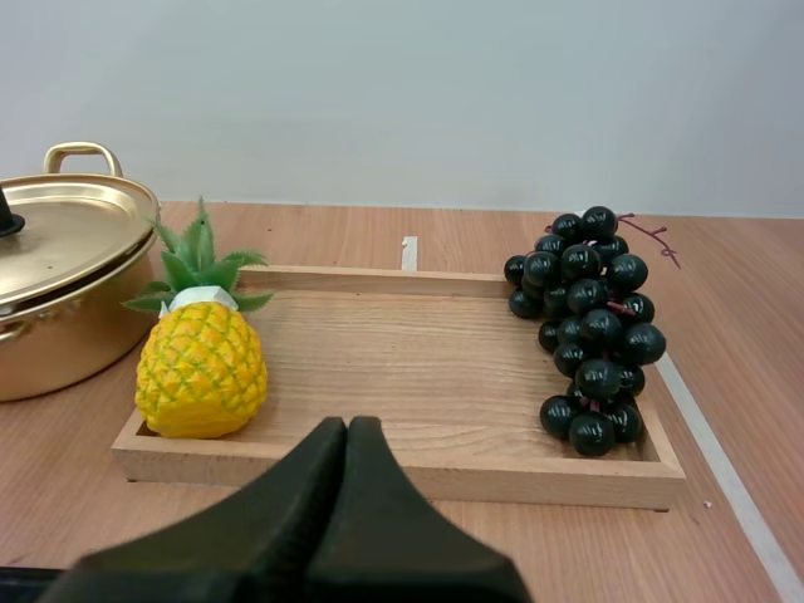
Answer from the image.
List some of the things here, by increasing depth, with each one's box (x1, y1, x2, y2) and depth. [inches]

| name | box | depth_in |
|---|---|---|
| yellow toy pineapple | [126, 198, 270, 438] | 8.3 |
| black grape bunch | [505, 206, 666, 457] | 10.3 |
| gold metal pot | [0, 142, 158, 401] | 10.7 |
| wooden tray | [113, 266, 685, 509] | 11.0 |

